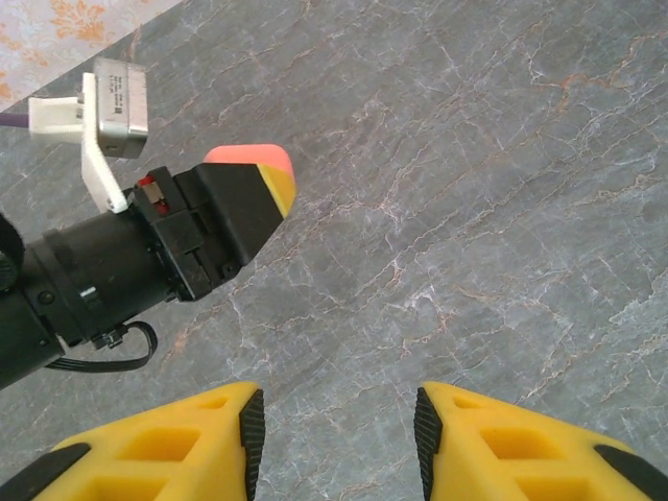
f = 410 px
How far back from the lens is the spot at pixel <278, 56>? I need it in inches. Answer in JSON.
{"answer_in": 14.5}

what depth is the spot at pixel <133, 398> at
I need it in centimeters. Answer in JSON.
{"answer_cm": 35.3}

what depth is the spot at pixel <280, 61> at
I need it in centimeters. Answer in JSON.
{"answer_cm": 36.7}

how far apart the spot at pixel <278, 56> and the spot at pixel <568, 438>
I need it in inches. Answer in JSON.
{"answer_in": 14.8}

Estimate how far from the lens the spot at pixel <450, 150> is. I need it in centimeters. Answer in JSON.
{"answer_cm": 30.1}

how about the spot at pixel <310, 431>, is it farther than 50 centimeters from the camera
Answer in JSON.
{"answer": false}

